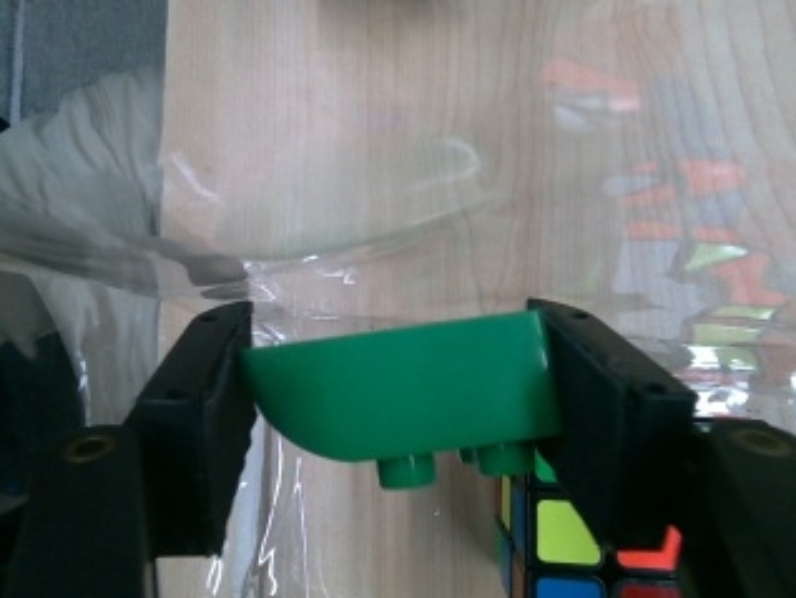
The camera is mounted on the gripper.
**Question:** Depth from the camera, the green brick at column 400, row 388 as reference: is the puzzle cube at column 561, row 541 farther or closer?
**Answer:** Farther.

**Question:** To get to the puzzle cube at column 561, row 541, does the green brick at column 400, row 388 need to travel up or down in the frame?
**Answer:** Down.

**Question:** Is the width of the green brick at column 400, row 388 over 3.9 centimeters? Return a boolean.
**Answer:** False

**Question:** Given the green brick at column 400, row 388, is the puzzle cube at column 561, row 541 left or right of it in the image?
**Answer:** Right.

